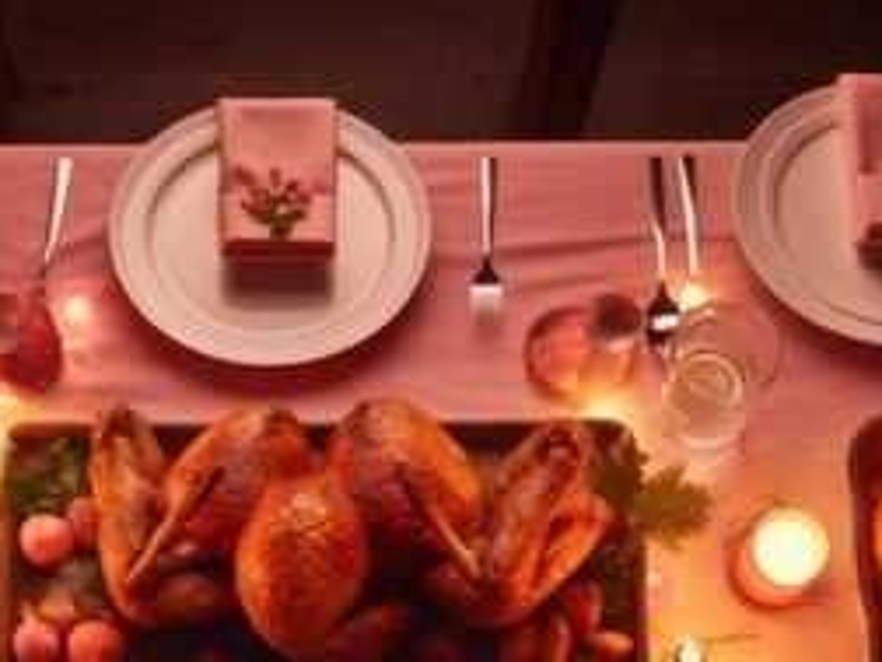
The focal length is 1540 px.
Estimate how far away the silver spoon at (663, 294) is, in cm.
238.1
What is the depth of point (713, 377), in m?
2.303
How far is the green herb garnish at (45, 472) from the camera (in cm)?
224.4
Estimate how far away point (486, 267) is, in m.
2.430
